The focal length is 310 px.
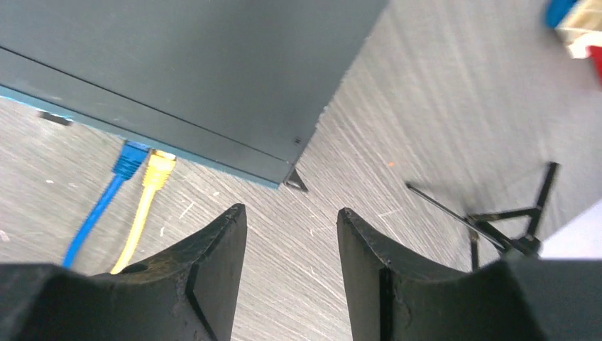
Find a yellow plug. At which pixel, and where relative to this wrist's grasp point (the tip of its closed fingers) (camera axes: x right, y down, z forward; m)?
[160,165], offset (-0.074, -0.023, 0.024)

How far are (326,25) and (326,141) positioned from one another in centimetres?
9.7

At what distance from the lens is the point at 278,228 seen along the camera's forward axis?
0.867ft

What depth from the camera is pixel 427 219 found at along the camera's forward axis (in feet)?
1.042

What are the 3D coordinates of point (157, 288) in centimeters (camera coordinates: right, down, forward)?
(-2.5, 2.0, 5.5)

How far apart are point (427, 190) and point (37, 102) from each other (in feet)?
0.964

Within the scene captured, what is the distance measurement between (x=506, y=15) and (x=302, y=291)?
0.973 ft

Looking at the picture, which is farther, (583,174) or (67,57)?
(583,174)

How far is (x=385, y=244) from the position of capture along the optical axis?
0.092m

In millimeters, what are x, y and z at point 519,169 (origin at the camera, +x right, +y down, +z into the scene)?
(235, -5, 322)

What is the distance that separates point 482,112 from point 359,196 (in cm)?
13.1

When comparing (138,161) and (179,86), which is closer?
(179,86)

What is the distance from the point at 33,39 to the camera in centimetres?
12.1

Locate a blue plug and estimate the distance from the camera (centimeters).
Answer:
[130,159], 16.8 centimeters

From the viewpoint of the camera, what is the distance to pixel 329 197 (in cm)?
26.3

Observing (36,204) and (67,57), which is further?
(36,204)

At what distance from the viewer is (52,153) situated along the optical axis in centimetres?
18.3

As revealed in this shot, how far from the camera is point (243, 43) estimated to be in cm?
14.5

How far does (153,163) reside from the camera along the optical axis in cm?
17.1
